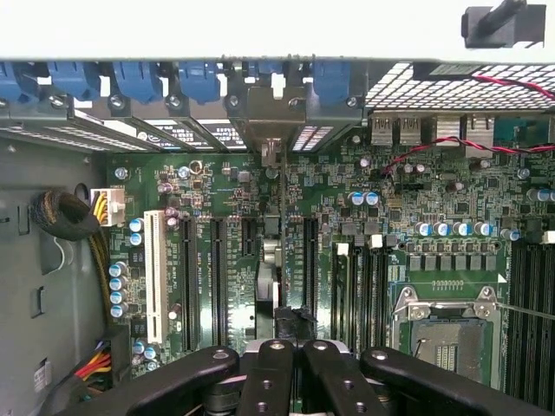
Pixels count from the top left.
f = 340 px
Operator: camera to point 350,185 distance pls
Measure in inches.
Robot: 9.0in
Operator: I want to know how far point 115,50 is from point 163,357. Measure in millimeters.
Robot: 211mm
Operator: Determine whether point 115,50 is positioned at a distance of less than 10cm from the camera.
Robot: yes
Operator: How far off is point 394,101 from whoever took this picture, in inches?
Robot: 6.9in
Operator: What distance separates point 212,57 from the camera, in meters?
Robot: 0.077m
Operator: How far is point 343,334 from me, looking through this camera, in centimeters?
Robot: 23.2cm
